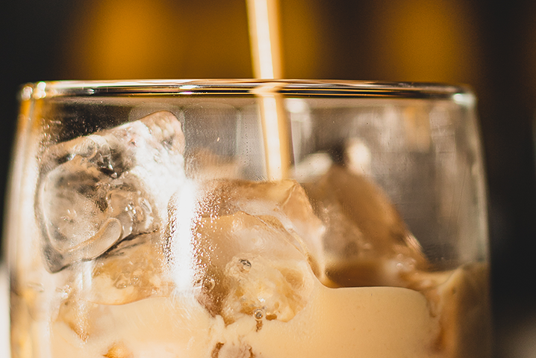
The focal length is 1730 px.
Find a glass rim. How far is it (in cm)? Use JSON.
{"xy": [245, 90], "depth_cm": 28.1}
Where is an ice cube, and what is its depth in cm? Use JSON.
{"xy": [107, 187], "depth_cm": 28.3}
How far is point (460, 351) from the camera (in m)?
0.295
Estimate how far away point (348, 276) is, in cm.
28.4
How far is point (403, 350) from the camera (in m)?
0.284
